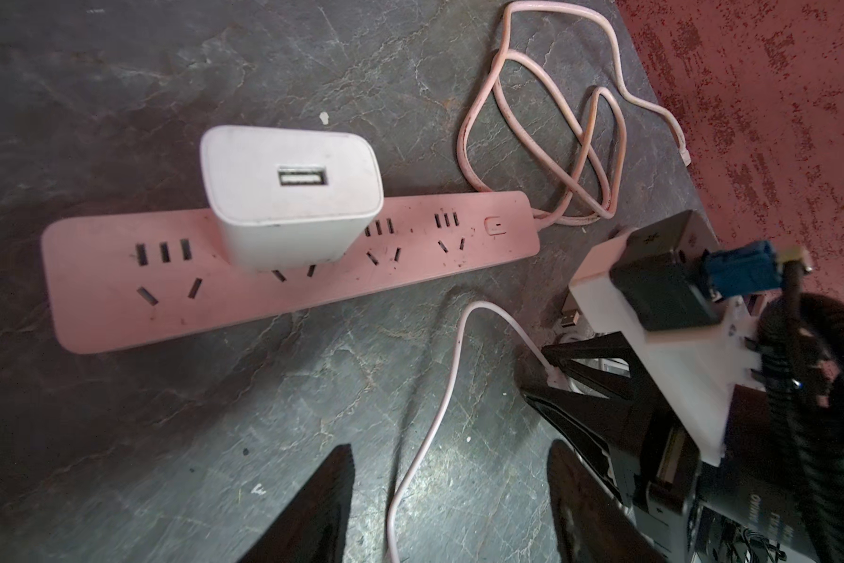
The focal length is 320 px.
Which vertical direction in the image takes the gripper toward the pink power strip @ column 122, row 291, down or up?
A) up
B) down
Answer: A) up
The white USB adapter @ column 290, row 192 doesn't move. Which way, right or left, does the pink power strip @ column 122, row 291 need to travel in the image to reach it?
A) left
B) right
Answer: B) right
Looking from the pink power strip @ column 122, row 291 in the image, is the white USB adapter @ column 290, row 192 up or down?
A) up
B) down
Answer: A) up
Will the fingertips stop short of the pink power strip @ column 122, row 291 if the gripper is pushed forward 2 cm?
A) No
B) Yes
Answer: B) Yes
